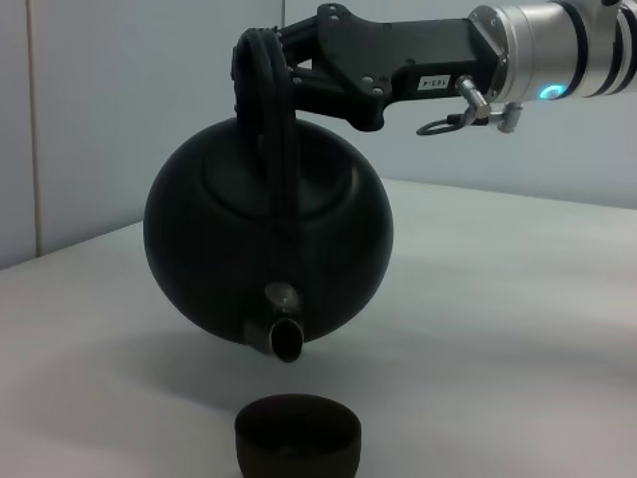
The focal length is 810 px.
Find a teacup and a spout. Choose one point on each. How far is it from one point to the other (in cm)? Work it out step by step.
Teacup: at (297, 434), depth: about 34.9 cm
Spout: at (280, 334), depth: about 34.1 cm
Offset in the image plane: about 4.5 cm
Depth offset = 34.9 - 34.1 = 0.8 cm
Total distance = sqrt(offset in the image plane^2 + depth offset^2) = sqrt(4.5^2 + 0.8^2) = 4.6 cm
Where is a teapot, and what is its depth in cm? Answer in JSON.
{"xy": [266, 229], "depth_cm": 36.1}
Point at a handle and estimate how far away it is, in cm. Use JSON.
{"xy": [266, 97], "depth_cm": 36.2}
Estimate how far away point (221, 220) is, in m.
0.364
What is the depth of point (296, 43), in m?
0.404
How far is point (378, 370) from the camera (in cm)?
45.0
